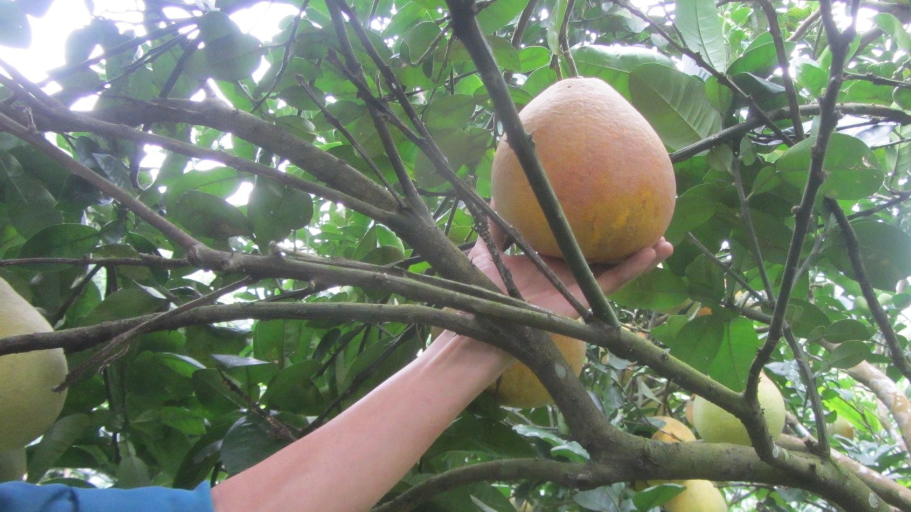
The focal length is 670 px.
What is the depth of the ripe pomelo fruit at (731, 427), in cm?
138.7
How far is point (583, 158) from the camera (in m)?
0.725
